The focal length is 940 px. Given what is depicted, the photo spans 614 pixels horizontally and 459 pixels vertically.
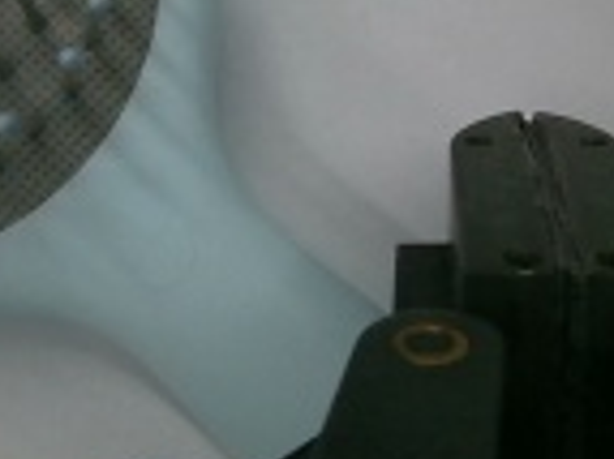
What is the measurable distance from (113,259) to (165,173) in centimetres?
1.0

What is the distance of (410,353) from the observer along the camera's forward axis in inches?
2.72

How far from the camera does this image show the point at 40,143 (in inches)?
4.00

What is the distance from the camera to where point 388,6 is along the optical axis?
0.424ft

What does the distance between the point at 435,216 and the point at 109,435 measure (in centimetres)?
4.7

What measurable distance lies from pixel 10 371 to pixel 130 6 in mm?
44

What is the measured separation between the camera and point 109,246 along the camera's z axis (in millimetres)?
101

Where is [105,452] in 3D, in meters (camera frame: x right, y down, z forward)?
(-0.021, 0.023, 0.106)

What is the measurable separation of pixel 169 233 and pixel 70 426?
0.02 meters

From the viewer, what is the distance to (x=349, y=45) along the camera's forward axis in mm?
128

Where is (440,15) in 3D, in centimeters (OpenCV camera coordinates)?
(1.9, -3.0, 12.8)

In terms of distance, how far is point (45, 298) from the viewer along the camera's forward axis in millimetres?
102

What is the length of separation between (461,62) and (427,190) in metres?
0.02

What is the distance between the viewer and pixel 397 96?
12.6 cm

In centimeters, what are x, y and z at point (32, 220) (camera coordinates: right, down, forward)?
(-2.8, -0.1, 10.2)

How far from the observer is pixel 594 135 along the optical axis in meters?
0.09

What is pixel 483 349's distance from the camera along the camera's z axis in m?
0.07
